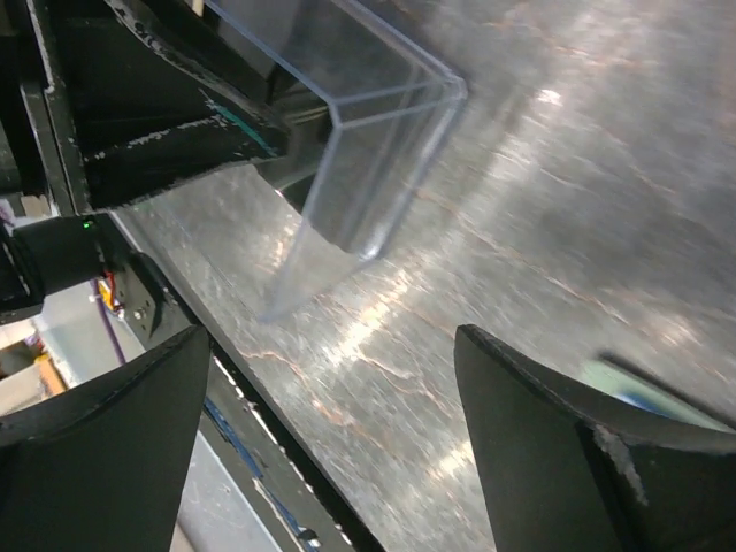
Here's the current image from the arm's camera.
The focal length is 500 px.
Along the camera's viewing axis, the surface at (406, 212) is 20.1 centimeters out.
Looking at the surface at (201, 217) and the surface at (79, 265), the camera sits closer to the surface at (201, 217).
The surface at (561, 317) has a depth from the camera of 17.4 centimeters.
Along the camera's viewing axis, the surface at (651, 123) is 13.6 centimeters out.
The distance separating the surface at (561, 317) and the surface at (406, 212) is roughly 7.0 centimeters.
